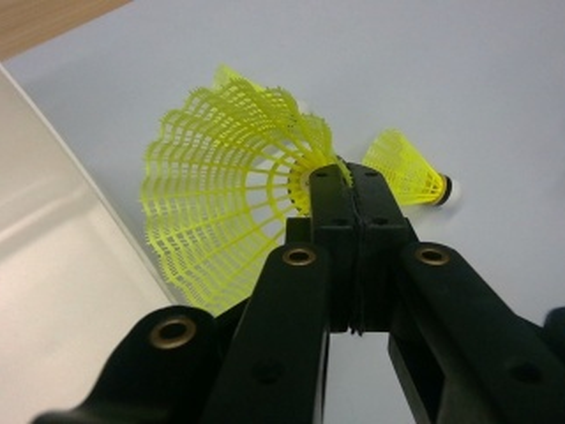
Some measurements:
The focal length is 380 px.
Comparing the spot at pixel column 196, row 338 with the spot at pixel column 419, row 92, the object at greater depth is the spot at pixel column 419, row 92.
In the depth comparison of the spot at pixel column 472, row 207 and the spot at pixel column 158, row 398, the closer one is the spot at pixel column 158, row 398.
The distance from the camera to the spot at pixel column 36, row 177 is 11.5 inches.
The camera is separated from the spot at pixel column 488, row 271 by 11.8 inches.
